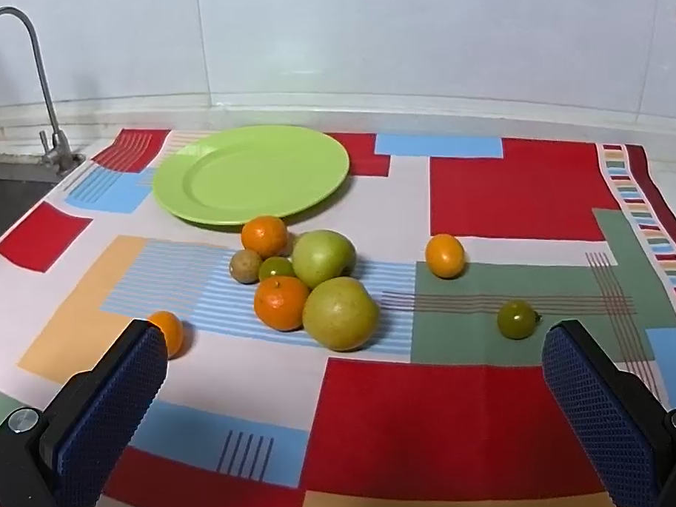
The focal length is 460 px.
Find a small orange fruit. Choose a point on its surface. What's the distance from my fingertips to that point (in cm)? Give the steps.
Where the fingertips would meet: at (359, 311), depth ≈ 12.9 cm
Small orange fruit: at (264, 233), depth ≈ 37.0 cm
Forward = object depth - fingertip depth = 37.0 - 12.9 = 24.1 cm
Right of the fingertips ≈ -7.6 cm
Down from the fingertips ≈ 0.3 cm
Straight-line distance = √(forward² + right² + down²) = √(24.1² + (-7.6)² + 0.3²) = 25.3 cm
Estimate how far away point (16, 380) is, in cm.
25.2
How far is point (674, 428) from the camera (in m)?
0.059
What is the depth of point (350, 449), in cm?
23.5
